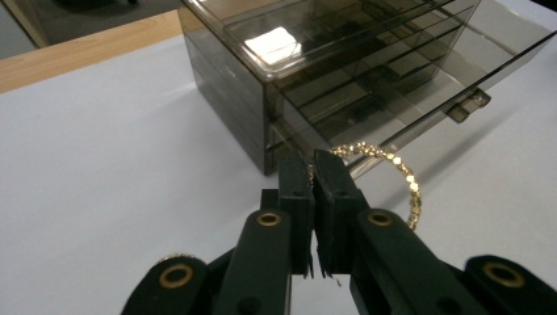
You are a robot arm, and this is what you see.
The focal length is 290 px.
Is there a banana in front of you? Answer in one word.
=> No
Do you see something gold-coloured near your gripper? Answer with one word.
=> Yes
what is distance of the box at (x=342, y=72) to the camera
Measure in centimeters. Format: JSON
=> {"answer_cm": 20.2}
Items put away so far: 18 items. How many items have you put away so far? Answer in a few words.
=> 18 items
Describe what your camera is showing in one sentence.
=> A black gripper is at a gold beaded bracelet, next to a translucent smoky-grey box with an open drawer on a white surface.
